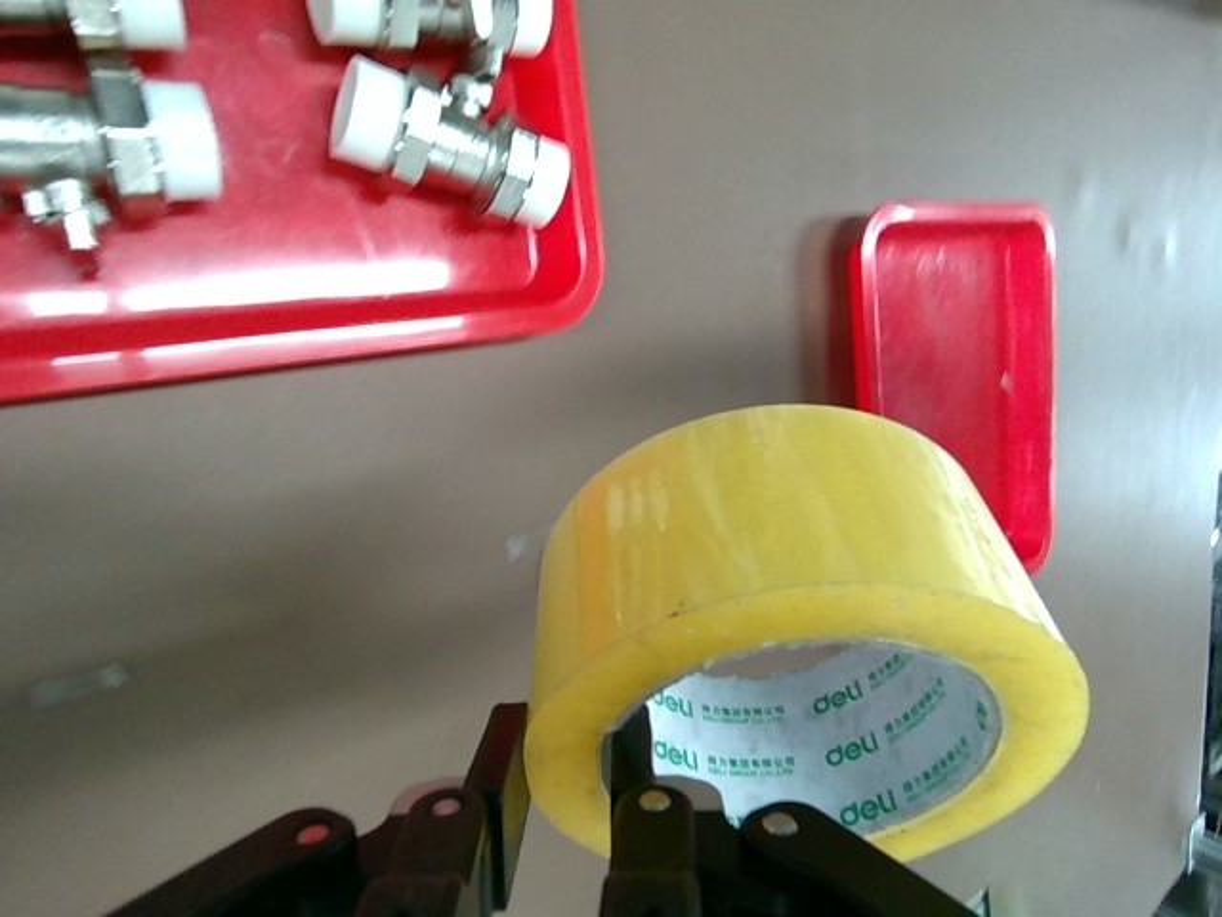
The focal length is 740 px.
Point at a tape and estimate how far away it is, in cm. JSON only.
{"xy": [787, 577], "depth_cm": 12.0}
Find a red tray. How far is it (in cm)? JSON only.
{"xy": [316, 262], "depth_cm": 33.9}
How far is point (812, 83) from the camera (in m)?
0.516
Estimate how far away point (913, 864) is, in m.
0.702
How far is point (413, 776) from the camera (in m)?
0.396
